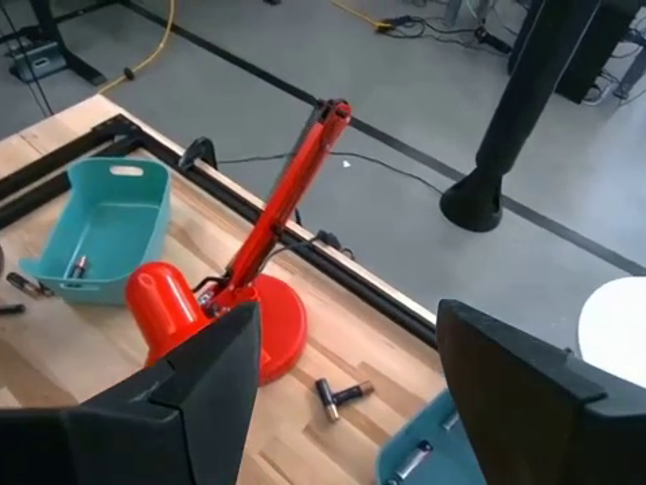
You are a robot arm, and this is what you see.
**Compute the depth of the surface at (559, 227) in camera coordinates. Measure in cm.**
199.7

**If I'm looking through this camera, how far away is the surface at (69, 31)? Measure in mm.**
2665

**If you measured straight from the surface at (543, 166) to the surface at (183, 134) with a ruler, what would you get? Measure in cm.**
182.9

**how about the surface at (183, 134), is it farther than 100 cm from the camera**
yes

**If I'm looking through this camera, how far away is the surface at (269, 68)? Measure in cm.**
261.1

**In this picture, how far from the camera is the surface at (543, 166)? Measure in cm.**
225.2

